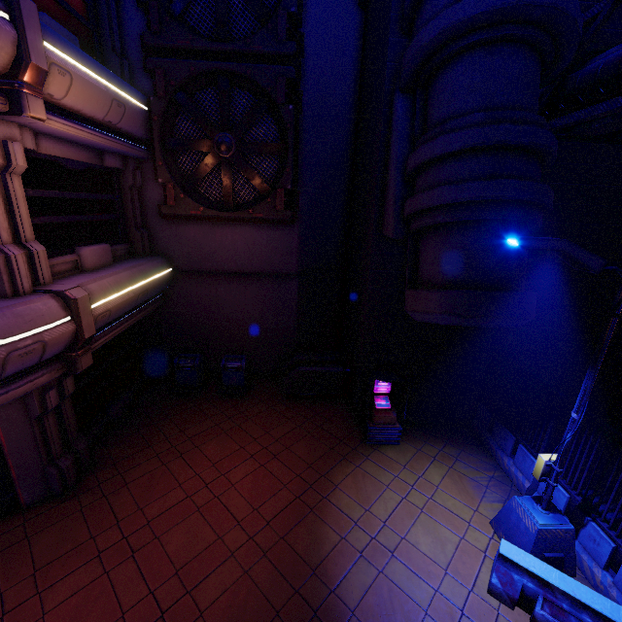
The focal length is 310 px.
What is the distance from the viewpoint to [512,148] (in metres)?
5.71

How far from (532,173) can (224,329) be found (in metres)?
9.99

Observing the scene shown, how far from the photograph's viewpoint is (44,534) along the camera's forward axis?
245 inches

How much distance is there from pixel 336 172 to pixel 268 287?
16.2 feet

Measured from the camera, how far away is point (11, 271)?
5531 mm

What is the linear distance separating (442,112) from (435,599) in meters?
9.21

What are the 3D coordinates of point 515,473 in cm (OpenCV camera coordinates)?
(514, 409, 781)

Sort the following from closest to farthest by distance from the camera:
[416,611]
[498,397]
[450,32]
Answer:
[416,611], [450,32], [498,397]

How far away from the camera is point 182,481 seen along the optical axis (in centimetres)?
752

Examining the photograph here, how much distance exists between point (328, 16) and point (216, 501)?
45.1ft

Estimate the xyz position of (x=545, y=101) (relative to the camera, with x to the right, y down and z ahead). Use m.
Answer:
(5.49, -4.90, 7.27)

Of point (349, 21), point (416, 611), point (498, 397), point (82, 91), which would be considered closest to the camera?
point (416, 611)

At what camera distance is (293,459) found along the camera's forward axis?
8336 millimetres

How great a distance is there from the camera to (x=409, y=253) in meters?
7.34

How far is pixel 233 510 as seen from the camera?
6.86 meters

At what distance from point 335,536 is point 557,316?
8.62 m

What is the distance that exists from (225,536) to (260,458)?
7.04 feet

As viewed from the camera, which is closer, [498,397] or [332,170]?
[498,397]

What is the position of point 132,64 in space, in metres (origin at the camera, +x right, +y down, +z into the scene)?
(-5.18, -7.15, 9.03)

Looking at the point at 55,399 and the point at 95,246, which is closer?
the point at 55,399

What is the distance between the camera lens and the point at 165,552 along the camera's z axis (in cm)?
598

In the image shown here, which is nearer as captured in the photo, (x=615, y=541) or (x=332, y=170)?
(x=615, y=541)

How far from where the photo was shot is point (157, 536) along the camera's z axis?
246 inches
